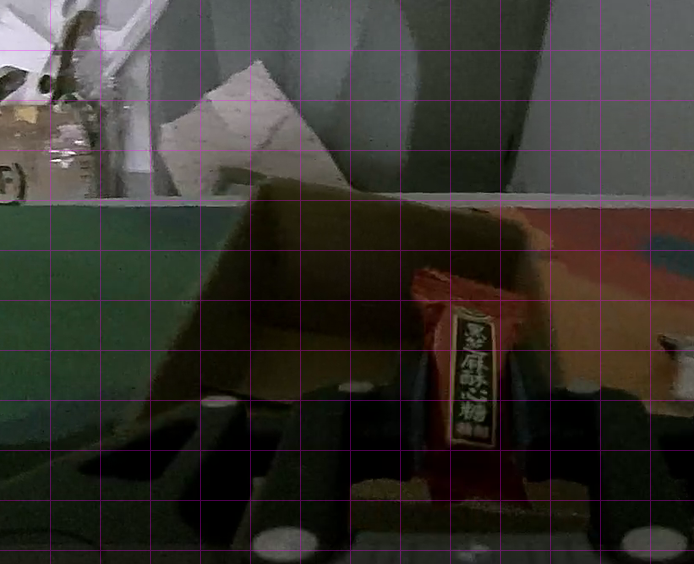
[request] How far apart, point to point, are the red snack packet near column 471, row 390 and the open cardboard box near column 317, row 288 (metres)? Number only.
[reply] 0.239
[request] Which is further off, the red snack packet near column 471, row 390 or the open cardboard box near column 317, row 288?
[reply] open cardboard box
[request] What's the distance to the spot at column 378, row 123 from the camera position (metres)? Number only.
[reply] 1.059
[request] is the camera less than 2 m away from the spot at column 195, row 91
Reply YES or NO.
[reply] YES
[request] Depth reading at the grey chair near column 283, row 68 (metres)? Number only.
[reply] 1.068
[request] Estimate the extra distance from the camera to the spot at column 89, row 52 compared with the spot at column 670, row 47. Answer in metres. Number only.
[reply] 0.268
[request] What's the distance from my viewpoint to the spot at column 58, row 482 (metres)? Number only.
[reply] 0.074
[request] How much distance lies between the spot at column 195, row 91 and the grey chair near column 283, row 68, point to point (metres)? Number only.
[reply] 0.166
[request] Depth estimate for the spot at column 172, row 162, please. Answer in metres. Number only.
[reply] 0.963
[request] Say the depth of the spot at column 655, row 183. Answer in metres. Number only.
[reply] 1.410
